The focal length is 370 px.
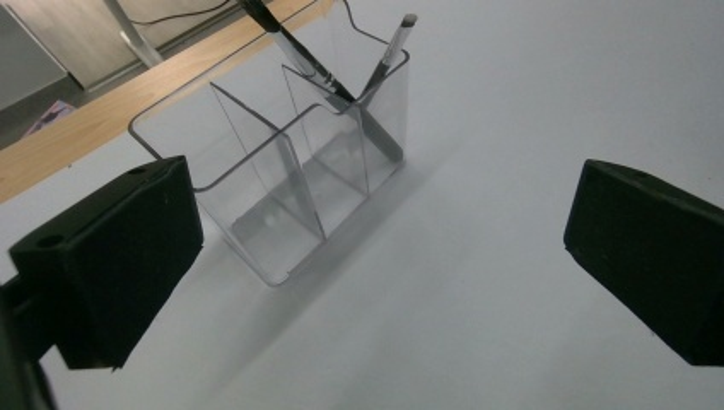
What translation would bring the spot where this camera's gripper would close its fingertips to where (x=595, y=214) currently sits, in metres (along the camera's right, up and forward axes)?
(0.047, -0.007, -0.027)

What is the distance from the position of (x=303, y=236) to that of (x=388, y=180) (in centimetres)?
7.7

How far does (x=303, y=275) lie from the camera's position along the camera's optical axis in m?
0.224

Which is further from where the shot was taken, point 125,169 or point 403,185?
point 125,169

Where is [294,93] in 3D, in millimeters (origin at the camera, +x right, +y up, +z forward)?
(-40, 66, 219)

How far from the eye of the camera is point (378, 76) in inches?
7.59

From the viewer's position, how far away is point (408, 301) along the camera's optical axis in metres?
0.209

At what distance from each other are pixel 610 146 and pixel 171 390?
1.021 feet

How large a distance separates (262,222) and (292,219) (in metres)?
0.021

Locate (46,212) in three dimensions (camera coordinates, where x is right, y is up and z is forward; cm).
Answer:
(-23.1, -0.6, 26.9)

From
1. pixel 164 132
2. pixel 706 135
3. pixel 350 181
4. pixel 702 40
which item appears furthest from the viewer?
pixel 702 40

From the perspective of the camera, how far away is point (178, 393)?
0.194 meters

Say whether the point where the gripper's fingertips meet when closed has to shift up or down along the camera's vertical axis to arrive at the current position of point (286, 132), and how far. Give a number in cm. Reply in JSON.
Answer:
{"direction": "up", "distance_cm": 2.5}

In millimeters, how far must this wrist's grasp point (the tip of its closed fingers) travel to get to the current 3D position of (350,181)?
109

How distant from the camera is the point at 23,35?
121.4cm

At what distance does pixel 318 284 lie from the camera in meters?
0.220

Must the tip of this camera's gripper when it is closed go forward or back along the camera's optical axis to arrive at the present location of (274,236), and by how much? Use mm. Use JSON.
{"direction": "forward", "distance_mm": 81}

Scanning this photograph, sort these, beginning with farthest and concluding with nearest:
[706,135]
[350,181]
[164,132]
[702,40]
1. [702,40]
2. [706,135]
3. [350,181]
4. [164,132]

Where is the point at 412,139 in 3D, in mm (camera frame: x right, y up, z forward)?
(37, 49, 274)

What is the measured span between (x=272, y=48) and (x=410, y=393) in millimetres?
191

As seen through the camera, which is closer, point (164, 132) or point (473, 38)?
point (164, 132)

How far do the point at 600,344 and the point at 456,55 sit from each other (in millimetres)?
244

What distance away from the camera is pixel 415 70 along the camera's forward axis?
31.5 centimetres

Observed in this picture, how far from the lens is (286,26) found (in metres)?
0.195

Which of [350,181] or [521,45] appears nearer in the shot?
[350,181]

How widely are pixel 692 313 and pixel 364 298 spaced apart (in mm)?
163

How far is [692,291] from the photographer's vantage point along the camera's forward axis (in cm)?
6.2
